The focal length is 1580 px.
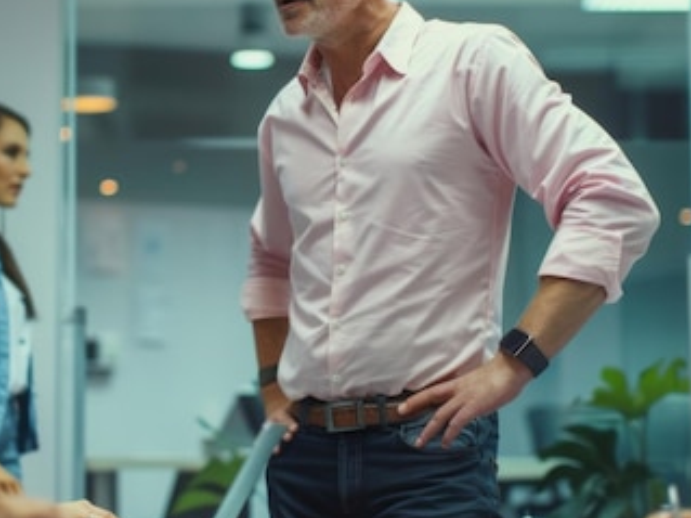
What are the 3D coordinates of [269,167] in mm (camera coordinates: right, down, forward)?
(-107, -128, 2231)

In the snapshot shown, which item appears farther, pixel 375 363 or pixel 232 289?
pixel 232 289

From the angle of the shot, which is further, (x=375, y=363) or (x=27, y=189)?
(x=27, y=189)

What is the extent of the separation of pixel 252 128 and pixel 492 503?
3.23 metres

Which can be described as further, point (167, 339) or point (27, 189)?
point (167, 339)

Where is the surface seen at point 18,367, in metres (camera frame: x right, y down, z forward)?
(-0.76, 0.25, 3.64)

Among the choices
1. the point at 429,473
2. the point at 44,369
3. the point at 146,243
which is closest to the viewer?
the point at 429,473

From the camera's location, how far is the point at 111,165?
4.92 metres

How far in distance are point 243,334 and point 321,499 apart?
3104mm

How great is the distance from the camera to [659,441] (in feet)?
15.9

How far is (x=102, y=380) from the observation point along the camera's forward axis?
16.9 feet

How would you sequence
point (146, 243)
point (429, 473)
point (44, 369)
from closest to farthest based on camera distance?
point (429, 473) < point (44, 369) < point (146, 243)

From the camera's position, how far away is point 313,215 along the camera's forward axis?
210cm

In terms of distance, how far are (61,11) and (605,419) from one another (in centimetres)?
212

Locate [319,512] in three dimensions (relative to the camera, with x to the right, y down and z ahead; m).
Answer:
(-0.03, 0.32, 2.04)

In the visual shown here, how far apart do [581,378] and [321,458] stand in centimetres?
327

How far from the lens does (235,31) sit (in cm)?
515

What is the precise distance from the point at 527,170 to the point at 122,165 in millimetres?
3154

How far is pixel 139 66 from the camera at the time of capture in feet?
16.5

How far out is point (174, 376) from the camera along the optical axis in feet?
16.9

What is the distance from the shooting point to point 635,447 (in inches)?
192

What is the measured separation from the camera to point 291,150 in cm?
216

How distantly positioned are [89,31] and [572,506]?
2026 mm
